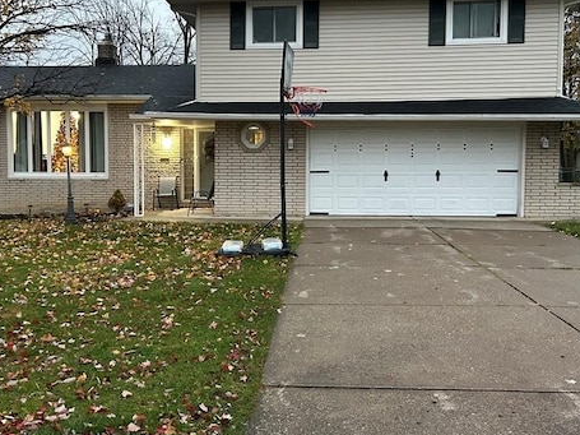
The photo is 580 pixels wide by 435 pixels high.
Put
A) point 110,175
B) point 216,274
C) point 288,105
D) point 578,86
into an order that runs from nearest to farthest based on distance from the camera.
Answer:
point 216,274, point 288,105, point 110,175, point 578,86

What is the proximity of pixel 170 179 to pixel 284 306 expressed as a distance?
31.7ft

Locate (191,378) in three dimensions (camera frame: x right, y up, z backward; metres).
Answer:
(-0.66, -1.07, -3.67)

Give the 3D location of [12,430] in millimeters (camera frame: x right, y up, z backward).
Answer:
(-1525, -1167, -2954)

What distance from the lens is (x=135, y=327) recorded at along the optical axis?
4.78 meters

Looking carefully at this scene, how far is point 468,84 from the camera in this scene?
1225cm

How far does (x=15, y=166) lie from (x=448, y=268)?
39.5ft

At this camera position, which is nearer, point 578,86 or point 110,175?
point 110,175

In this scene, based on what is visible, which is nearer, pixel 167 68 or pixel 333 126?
pixel 333 126

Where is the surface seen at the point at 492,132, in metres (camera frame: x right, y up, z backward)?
(4.42, 1.88, -12.16)

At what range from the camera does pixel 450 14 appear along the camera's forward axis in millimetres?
12023

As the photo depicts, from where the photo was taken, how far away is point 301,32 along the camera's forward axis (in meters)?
12.2

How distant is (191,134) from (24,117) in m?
4.49

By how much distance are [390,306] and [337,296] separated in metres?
0.63

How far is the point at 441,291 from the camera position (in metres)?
6.02

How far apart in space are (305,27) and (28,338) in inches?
379

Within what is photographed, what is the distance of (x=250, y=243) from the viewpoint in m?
8.18

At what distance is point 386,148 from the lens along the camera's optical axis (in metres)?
12.3

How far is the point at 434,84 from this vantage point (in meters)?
12.3

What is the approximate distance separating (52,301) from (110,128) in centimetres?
960

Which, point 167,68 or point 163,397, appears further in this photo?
point 167,68

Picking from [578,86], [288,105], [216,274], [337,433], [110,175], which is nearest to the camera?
[337,433]

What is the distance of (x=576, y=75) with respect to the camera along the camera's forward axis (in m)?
29.5
